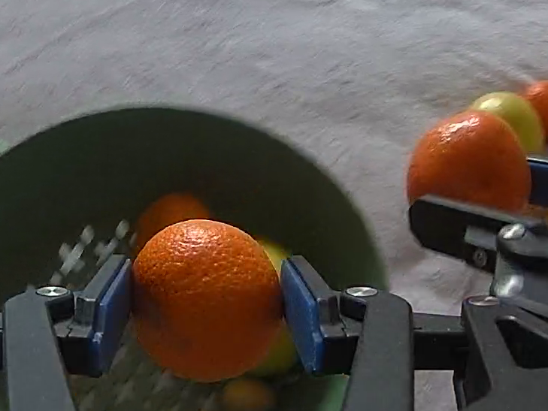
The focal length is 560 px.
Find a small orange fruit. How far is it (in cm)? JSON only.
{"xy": [207, 283], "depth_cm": 13.4}
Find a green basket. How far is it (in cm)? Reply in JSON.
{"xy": [43, 209], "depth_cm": 28.4}
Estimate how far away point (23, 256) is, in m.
0.281
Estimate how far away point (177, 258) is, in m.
0.138
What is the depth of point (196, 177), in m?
0.299
